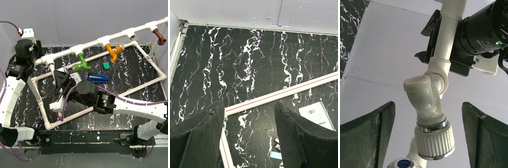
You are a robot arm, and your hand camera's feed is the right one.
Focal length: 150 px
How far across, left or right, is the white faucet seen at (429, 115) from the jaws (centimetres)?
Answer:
0.2 centimetres to the right, roughly.
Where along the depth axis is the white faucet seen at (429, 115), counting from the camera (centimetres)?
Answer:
Roughly 12.7 centimetres.
